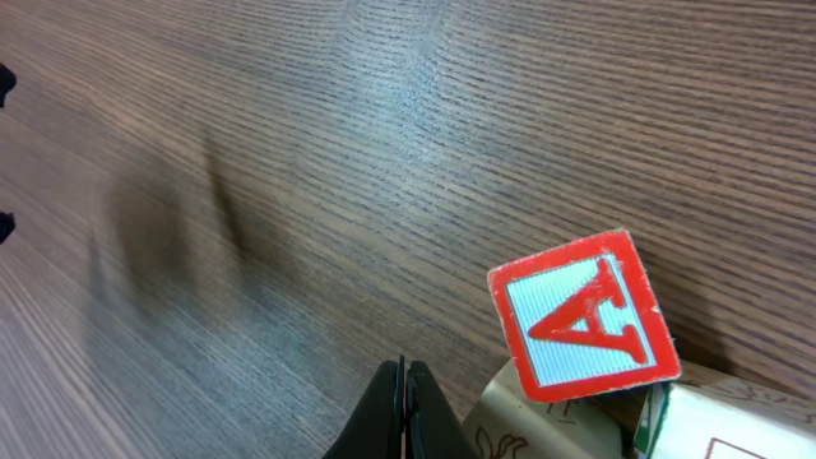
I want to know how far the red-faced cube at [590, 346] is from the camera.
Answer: 0.081 metres.
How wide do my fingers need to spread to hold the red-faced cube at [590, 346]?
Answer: 0.029 metres.
